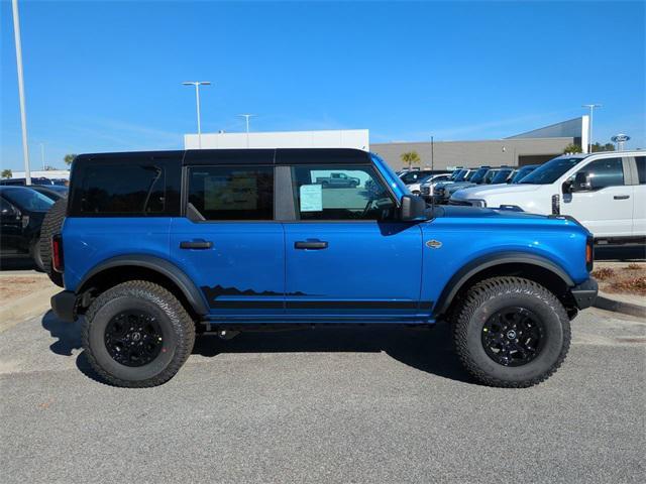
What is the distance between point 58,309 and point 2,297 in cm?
313

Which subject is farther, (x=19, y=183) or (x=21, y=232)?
(x=19, y=183)

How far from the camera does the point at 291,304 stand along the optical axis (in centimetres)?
415

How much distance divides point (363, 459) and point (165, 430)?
136 centimetres

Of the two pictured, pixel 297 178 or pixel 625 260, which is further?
pixel 625 260

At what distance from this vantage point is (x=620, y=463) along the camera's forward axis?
299cm

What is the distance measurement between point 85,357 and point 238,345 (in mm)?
1445

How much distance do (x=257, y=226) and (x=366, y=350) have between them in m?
1.76

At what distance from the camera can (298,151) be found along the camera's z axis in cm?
427

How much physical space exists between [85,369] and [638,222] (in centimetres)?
824

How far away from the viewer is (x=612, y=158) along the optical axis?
858cm

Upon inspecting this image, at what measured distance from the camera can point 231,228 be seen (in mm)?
4090

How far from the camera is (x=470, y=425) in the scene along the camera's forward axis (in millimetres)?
3473

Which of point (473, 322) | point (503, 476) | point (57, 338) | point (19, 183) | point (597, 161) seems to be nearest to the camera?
point (503, 476)

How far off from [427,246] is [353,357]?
4.62 feet

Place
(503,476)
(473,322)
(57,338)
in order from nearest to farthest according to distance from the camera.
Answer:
(503,476)
(473,322)
(57,338)

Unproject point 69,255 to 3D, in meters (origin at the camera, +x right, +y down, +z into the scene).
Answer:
(-2.00, 0.11, 4.15)

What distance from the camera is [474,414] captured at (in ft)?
11.9

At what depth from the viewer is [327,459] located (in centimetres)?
309

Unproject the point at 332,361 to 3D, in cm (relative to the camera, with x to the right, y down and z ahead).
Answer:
(9, 108, 473)

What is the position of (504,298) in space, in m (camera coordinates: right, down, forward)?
(1.37, 0.43, 3.98)

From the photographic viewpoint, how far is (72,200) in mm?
4227

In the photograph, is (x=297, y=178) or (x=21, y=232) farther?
(x=21, y=232)
